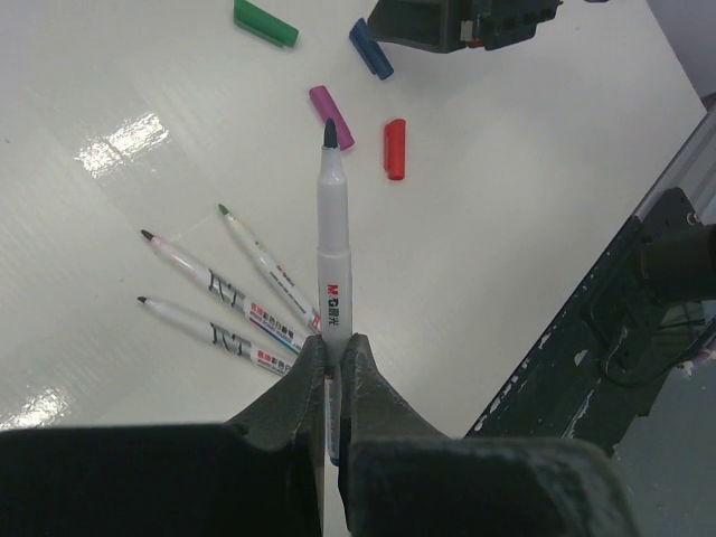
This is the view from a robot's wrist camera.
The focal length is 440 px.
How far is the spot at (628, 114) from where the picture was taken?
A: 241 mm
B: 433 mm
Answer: B
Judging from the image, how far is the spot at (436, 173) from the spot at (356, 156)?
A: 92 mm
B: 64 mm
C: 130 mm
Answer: B
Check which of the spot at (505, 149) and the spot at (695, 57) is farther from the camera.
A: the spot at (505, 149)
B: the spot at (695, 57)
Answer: B
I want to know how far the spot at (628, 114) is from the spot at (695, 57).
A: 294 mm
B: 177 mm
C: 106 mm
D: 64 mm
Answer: B
